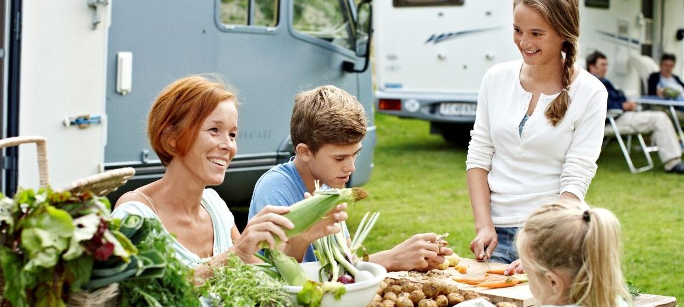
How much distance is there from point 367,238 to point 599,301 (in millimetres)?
5170

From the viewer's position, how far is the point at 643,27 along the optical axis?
38.3ft

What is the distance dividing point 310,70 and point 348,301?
464cm

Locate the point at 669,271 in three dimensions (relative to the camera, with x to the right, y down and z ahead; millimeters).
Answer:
(2078, 749, 6005)

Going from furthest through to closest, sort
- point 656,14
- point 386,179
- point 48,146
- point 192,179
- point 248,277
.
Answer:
point 656,14 → point 386,179 → point 48,146 → point 192,179 → point 248,277

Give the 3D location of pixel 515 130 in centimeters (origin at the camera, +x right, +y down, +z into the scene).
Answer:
(53, -7, 286)

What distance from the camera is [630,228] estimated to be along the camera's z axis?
7.35 meters

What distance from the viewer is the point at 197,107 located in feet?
8.09

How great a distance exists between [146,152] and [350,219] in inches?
96.3

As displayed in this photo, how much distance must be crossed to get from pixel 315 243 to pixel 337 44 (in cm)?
475

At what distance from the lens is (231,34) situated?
5.96 metres

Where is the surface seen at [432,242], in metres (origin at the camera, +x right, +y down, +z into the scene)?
(0.25, 0.25, 2.65)

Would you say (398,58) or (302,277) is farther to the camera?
(398,58)

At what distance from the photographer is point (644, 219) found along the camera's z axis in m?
7.70

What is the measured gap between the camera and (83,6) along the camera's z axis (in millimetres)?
4696

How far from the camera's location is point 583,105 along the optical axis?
2807 millimetres

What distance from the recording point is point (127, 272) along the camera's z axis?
163 centimetres

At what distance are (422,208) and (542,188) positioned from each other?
17.5 ft

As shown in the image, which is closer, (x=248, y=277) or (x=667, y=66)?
(x=248, y=277)

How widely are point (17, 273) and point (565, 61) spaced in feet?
6.06

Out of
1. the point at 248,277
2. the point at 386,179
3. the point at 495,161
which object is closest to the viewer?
the point at 248,277

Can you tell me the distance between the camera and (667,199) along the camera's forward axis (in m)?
8.62

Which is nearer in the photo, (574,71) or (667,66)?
(574,71)
